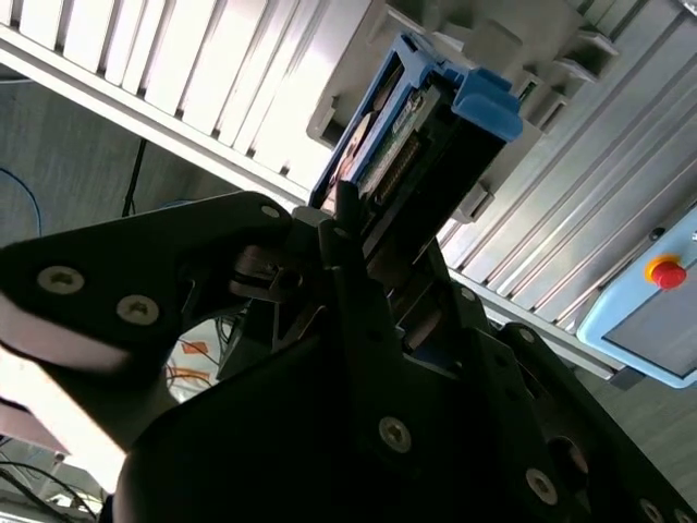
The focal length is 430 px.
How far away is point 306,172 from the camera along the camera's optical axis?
0.466 metres

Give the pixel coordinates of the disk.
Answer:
(398,143)

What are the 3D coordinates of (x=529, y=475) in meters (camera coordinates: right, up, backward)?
(0.030, -0.036, -0.071)

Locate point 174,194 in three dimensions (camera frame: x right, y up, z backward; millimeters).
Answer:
(-560, 210, -1392)

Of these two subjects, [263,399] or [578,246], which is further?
[578,246]

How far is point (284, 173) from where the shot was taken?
470mm

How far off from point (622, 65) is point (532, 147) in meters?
0.104

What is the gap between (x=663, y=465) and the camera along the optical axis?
6.946 ft

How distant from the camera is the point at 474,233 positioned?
49.9 cm

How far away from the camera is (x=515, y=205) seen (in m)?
0.479

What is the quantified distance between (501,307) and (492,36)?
370 mm

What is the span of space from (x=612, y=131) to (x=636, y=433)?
211.9 cm

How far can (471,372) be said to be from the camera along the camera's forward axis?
0.094m

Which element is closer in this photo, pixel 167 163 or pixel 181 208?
pixel 181 208

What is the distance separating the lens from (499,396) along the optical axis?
8.5cm

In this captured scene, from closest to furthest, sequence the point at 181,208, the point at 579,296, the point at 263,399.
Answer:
the point at 263,399 → the point at 181,208 → the point at 579,296

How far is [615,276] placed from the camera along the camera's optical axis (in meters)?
0.488

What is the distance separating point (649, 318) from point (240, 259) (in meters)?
0.566
